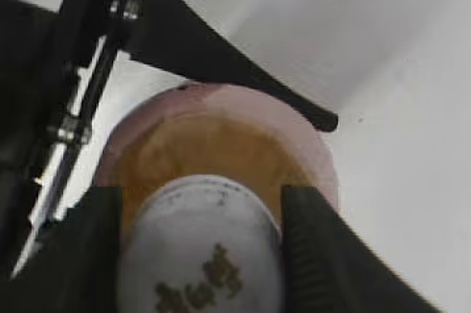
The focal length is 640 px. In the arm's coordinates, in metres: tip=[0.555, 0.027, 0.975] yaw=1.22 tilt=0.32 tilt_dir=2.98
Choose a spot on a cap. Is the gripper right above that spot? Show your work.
Cap: pixel (200, 274)
Spot straight below the gripper: (203, 235)
Gap right in the image ≈ 0.001 m
Gap up in the image ≈ 0.001 m
Image right, in the arm's axes = (cos(yaw), sin(yaw)) = (cos(1.22), sin(1.22)) = (0.344, 0.939)
Image up, in the arm's axes = (-sin(yaw), cos(yaw)) = (-0.939, 0.344)
Move = gap right × image right + gap up × image up = 0.001 × (0.344, 0.939) + 0.001 × (-0.939, 0.344) = (-0.001, 0.001) m
Goal = tip + move = (0.555, 0.027) + (-0.001, 0.001) = (0.554, 0.028) m
Length of the move = √((-0.001)² + 0.001²) = 0.001 m
Lined up (within 0.02 m)? 0.001 < 0.02, so yes
